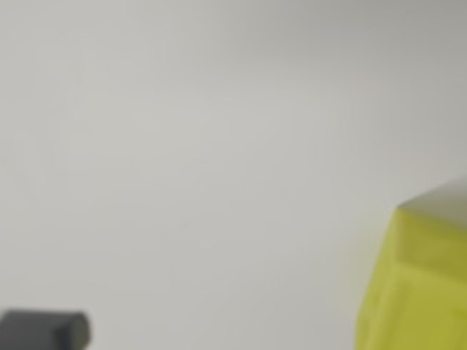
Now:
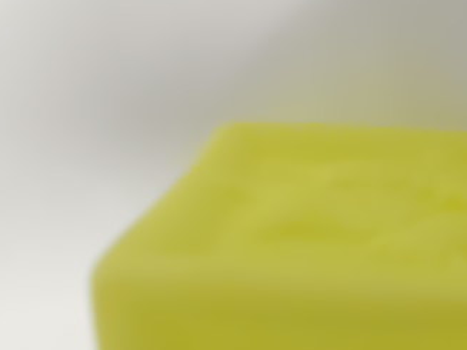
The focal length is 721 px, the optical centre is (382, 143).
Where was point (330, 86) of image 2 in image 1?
[432, 211]
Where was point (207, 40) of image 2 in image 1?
[384, 179]
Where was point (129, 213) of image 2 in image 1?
[321, 245]
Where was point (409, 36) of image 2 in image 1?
out of view
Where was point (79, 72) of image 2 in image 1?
[322, 178]
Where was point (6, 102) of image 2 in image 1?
[284, 183]
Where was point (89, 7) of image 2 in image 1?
[337, 153]
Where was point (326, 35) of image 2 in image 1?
[437, 189]
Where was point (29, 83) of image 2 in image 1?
[297, 178]
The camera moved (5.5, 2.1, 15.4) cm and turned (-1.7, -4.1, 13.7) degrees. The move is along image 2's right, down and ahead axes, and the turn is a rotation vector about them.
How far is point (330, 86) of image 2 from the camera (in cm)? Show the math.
Same point in image 1: (432, 211)
Lens distortion: small
Without the rotation = (432, 211) rotated by (1.7, 4.1, -13.7) degrees = (496, 170)
Disparity in x = 496 − 330 = 166 px
Pixels from centre = 496 − 382 = 114 px
Depth = (focal length × move right − pixels from centre × move ahead) / disparity = (721 × 5.5 − 114 × 15.4) / 166 = (3965.5 − 1755.6) / 166 = 2209.9 / 166 = 13.3 cm
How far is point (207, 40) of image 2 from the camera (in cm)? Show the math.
Same point in image 1: (384, 179)
Lens distortion: small
Without the rotation = (384, 179) rotated by (1.7, 4.1, -13.7) degrees = (441, 150)
Disparity in x = 441 − 207 = 234 px
Pixels from centre = 441 − 382 = 59 px
Depth = (focal length × move right − pixels from centre × move ahead) / disparity = (721 × 5.5 − 59 × 15.4) / 234 = (3965.5 − 908.6) / 234 = 3056.9 / 234 = 13.1 cm
